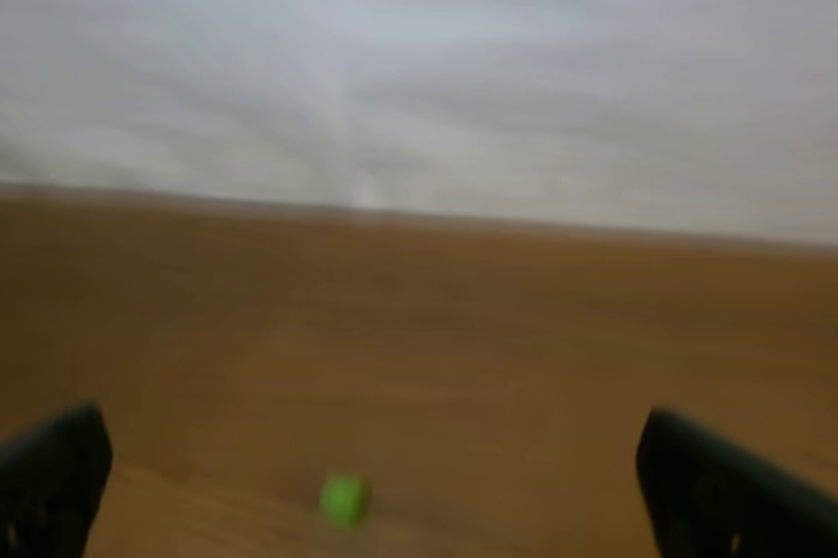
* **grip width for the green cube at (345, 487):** 3.4 centimetres
